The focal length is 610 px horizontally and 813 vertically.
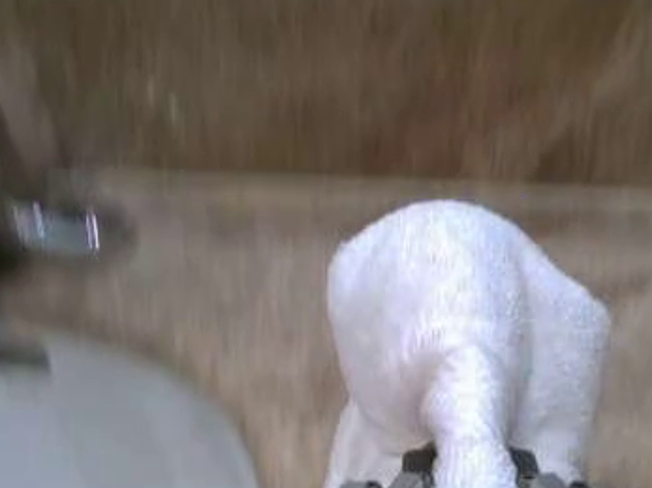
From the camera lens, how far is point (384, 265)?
0.215 metres

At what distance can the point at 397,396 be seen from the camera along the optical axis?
0.669 feet

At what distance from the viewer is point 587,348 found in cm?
20.8

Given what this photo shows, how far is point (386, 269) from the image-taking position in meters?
0.214

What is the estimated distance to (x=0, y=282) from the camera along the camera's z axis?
1.348ft

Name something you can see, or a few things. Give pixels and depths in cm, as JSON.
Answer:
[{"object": "white towel", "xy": [468, 325], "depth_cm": 19.2}]

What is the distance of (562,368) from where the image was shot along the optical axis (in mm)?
204

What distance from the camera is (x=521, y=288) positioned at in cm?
20.5

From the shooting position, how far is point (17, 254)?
407 mm
